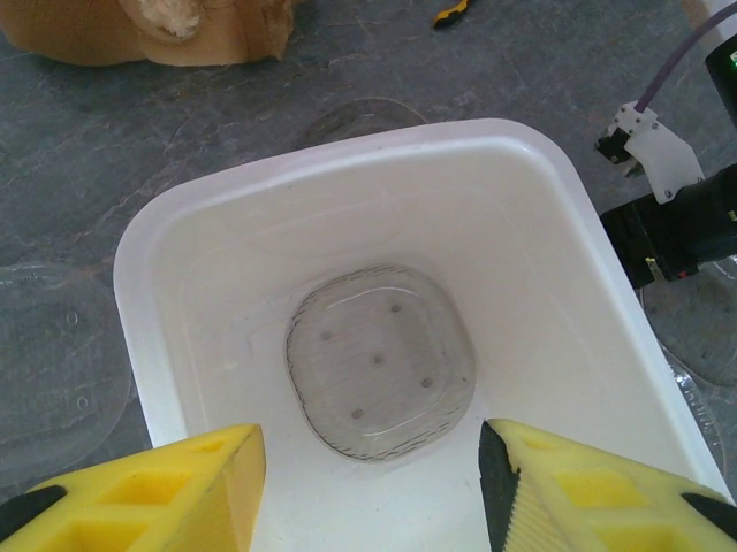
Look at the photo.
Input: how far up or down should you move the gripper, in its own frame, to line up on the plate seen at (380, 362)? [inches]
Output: down by 5.9
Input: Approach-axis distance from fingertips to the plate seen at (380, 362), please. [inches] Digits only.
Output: 9.0
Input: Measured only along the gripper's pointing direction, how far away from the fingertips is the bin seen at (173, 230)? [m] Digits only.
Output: 0.110
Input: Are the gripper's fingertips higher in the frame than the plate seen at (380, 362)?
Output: no
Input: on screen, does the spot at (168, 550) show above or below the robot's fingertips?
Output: below
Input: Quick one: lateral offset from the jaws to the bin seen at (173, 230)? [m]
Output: left by 0.083
